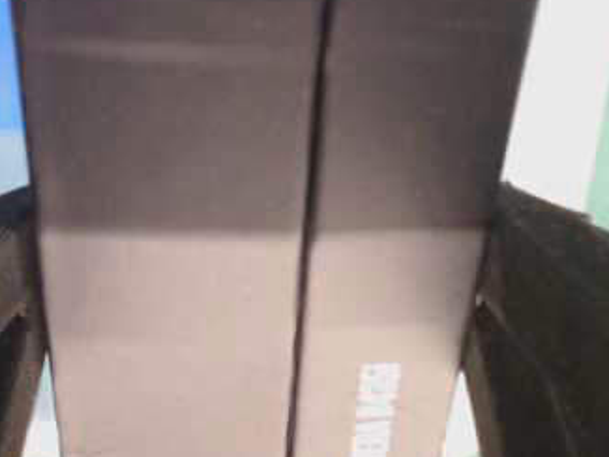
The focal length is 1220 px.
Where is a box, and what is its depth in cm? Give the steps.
Pixel: (267, 77)
Endpoints: (27, 134), (506, 134)
Span in pixels = 506 − 27 = 479 px
True span ≈ 4.9 cm
Depth = focal length × true span / span in pixels = 1220 × 4.9 / 479 = 12.5 cm
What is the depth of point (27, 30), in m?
0.11
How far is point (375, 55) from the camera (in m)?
0.12
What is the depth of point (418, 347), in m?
0.14
